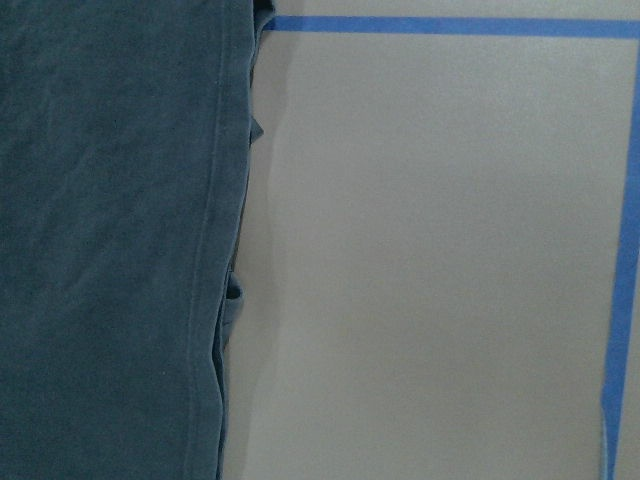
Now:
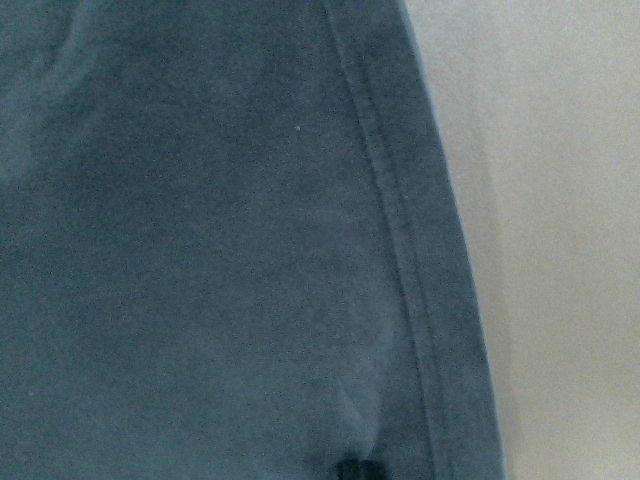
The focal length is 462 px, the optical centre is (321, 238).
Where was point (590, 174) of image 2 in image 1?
[292, 461]
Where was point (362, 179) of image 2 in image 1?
[181, 417]
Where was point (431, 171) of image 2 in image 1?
[211, 430]
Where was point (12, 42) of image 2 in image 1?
[48, 274]
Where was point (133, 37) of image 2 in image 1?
[103, 299]
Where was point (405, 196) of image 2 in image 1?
[196, 435]
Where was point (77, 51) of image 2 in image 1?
[75, 293]
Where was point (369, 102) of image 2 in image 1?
[194, 383]
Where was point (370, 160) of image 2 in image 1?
[187, 410]
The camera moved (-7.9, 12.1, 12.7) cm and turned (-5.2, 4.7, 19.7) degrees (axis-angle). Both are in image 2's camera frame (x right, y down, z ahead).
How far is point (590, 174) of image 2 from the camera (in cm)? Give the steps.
In image 1: (292, 461)
Lens distortion: small
Without the rotation = (292, 461) rotated by (5.2, -4.7, -19.7) degrees = (324, 416)
Parallax in x = 324 − 590 = -266 px
Pixels from centre = 324 − 321 = 3 px
Depth = (focal length × move right − pixels from centre × move ahead) / parallax = (462 × (-7.9) − 3 × 12.7) / (-266) = (-3649.8 − 38.1) / (-266) = -3687.9 / (-266) = 13.9 cm
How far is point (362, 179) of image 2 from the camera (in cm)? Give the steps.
In image 1: (181, 417)
Lens distortion: small
Without the rotation = (181, 417) rotated by (5.2, -4.7, -19.7) degrees = (206, 417)
Parallax in y = 417 − 179 = 238 px
Pixels from centre = 417 − 238 = 179 px
Depth = (focal length × move down − pixels from centre × move ahead) / parallax = (462 × 12.1 − 179 × 12.7) / 238 = (5590.2 − 2273.3) / 238 = 3316.9 / 238 = 13.9 cm
